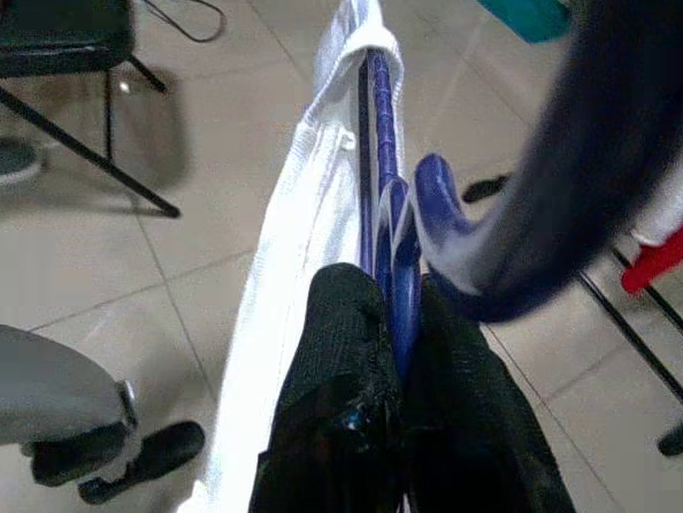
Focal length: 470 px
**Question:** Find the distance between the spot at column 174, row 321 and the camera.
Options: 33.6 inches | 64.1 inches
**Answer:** 33.6 inches

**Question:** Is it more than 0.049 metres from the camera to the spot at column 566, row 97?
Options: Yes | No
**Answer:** Yes

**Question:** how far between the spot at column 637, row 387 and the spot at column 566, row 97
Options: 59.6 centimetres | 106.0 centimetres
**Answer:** 106.0 centimetres

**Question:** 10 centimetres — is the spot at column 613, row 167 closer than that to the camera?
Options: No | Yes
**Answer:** Yes

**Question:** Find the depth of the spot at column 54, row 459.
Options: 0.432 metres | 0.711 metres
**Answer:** 0.432 metres

